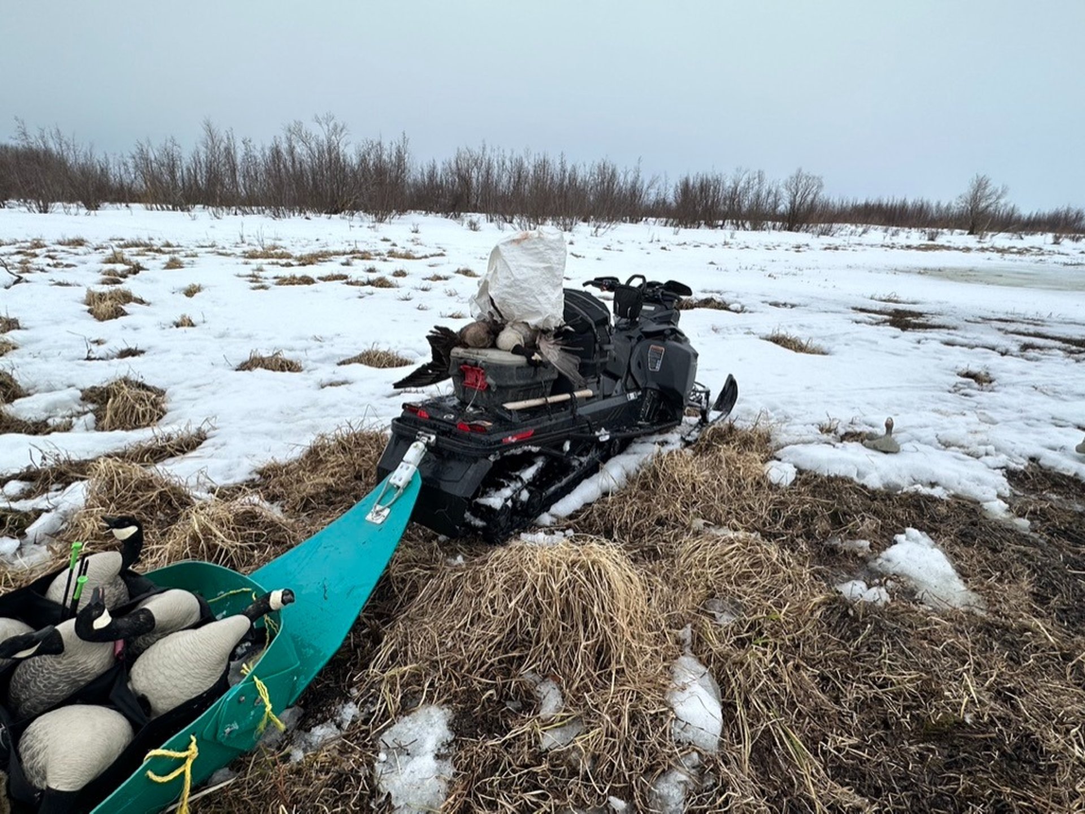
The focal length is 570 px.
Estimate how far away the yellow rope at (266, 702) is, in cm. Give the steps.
Endpoints: (245, 664), (280, 733)
Real span ≈ 23.6 cm
Apparent span = √((280 - 245)² + (733 - 664)²) = 77 px
Depth = focal length · real span / apparent span = 570 · 23.6 / 77 = 174.7 cm
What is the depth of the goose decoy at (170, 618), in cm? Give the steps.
Endpoints: (127, 646), (203, 606)
Real span ≈ 26.4 cm
Apparent span = √((203 - 127)² + (646 - 606)²) = 86 px
Depth = focal length · real span / apparent span = 570 · 26.4 / 86 = 175.0 cm
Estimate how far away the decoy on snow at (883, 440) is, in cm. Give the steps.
Endpoints: (862, 443), (899, 443)
Real span ≈ 25.9 cm
Apparent span = 899 - 862 = 37 px
Depth = focal length · real span / apparent span = 570 · 25.9 / 37 = 399.0 cm
